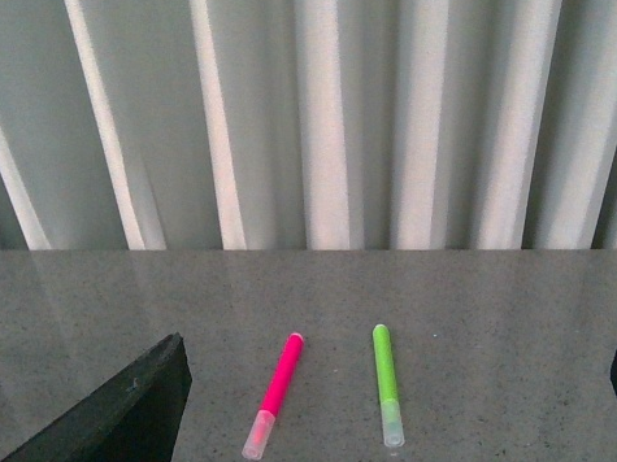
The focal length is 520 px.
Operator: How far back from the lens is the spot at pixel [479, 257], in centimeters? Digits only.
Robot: 64.2
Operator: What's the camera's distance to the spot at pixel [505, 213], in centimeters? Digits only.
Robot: 63.0
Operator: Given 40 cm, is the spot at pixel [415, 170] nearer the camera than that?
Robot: No.
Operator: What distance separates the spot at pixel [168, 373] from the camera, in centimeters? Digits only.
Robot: 9.2
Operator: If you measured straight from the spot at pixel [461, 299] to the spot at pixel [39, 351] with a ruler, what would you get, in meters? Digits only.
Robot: 0.440
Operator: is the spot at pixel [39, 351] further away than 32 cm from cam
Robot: Yes.
